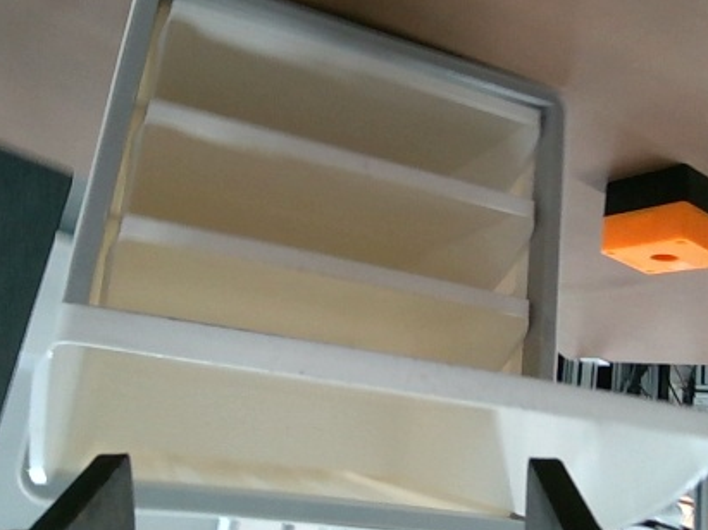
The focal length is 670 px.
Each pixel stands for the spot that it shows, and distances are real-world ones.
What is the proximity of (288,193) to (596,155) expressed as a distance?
0.261 m

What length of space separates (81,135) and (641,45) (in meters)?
0.527

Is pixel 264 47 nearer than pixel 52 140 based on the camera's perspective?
Yes

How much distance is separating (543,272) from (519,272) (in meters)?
0.021

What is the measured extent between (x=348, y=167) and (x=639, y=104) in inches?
8.31

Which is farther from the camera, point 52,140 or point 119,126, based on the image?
point 52,140

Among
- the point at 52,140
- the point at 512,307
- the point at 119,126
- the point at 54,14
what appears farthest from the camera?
the point at 52,140

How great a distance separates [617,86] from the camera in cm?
43.1

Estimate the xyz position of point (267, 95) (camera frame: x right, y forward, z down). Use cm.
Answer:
(-5.7, 44.1, -11.3)

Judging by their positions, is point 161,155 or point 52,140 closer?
point 161,155

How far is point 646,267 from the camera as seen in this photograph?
581mm

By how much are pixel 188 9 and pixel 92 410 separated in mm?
238

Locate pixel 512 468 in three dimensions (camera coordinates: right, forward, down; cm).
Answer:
(7.4, 31.2, 9.5)

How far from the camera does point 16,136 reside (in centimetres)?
70.8

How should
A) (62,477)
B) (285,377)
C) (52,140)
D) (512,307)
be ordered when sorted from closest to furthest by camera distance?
(285,377) → (62,477) → (512,307) → (52,140)

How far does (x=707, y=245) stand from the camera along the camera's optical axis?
51.6 centimetres

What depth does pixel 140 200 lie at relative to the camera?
377mm

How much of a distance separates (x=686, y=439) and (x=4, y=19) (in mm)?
508

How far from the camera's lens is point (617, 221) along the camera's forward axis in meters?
0.557

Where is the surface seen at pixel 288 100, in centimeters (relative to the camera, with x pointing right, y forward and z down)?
(-4.4, 44.6, -11.1)

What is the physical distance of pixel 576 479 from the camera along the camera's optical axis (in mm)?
303

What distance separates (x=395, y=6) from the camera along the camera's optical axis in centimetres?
39.1

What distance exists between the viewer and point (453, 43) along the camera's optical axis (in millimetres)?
418
